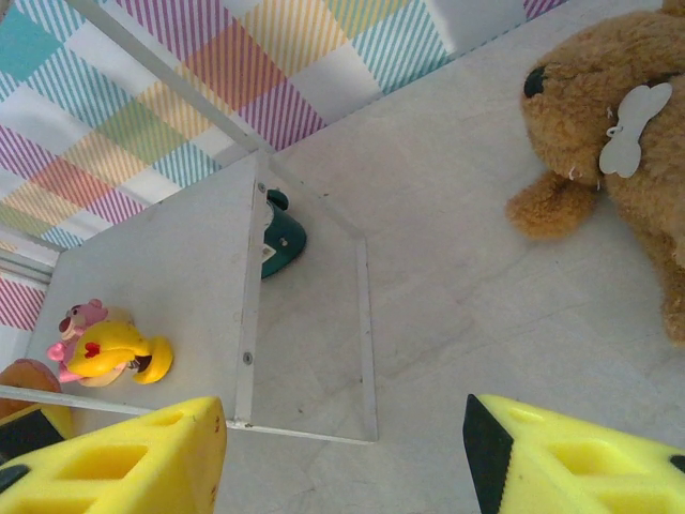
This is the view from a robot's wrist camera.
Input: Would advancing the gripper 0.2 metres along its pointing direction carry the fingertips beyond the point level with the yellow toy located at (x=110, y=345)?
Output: yep
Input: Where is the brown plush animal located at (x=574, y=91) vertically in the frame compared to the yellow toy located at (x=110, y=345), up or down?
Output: up
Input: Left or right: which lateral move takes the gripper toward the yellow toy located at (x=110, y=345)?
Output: left
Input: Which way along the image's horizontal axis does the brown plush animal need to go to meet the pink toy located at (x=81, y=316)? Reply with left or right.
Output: left
